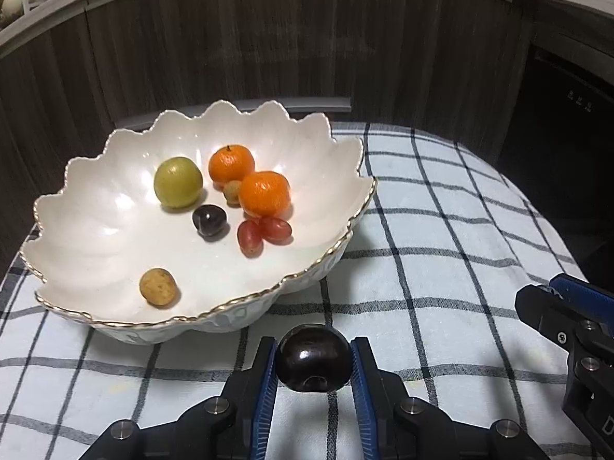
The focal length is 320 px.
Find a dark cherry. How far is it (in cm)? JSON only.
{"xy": [312, 358], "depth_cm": 10.9}
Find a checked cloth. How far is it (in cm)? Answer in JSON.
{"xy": [431, 271], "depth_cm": 23.9}
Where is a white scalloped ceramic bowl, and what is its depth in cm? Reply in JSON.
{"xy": [105, 229], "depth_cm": 25.5}
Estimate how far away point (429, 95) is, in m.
0.63
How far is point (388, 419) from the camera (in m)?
0.07
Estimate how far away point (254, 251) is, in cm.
24.1
